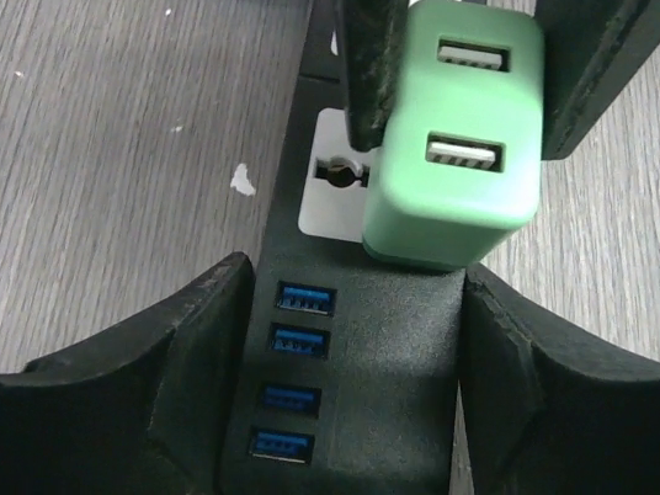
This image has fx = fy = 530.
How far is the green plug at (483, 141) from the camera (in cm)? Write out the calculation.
True span ≈ 2.5 cm
Edge pixels: (387, 125), (541, 151)
Span in the image = √((541 − 387)² + (151 − 125)²) = 156 px
Distance = focal length × true span / span in the image = 530 × 2.5 / 156 = 8.5 cm
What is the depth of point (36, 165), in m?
0.160
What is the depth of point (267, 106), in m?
0.170
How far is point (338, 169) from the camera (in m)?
0.127
